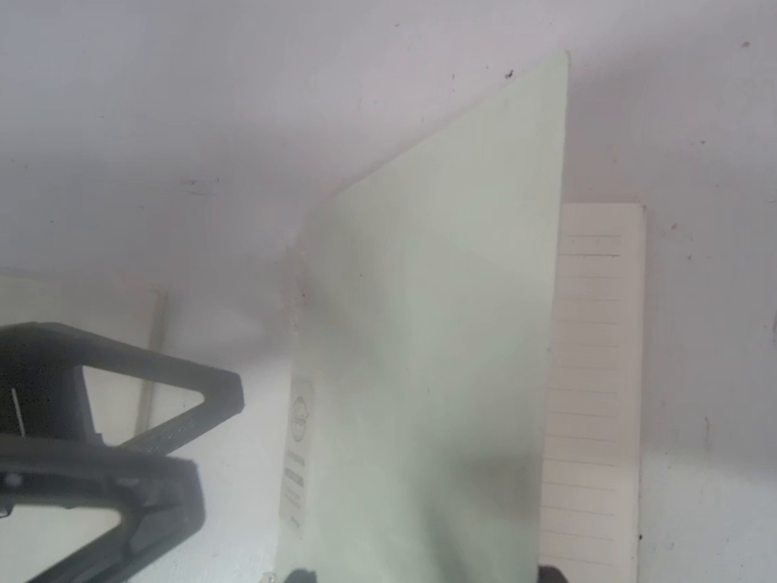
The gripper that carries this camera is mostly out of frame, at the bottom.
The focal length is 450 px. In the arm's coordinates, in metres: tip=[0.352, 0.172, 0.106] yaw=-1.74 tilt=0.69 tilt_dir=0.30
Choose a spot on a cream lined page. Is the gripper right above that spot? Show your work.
Cream lined page: pixel (591, 395)
Going straight down, the gripper lands at: (432, 534)
Gap right in the image ≈ 0.046 m
Gap up in the image ≈ 0.035 m
Image right, in the arm's axes = (cos(yaw), sin(yaw)) = (cos(-1.74), sin(-1.74)) = (-0.168, -0.986)
Image up, in the arm's axes = (-sin(yaw), cos(yaw)) = (0.986, -0.168)
Move = gap right * image right + gap up * image up = 0.046 * (-0.168, -0.986) + 0.035 * (0.986, -0.168) = (0.027, -0.051) m
Target = tip + move = (0.352, 0.172) + (0.027, -0.051) = (0.379, 0.121) m
Distance to move = sqrt(0.027^2 + (-0.051)^2) = 0.058 m
Lined up (within 0.02 m)? 0.058 >= 0.02, so no
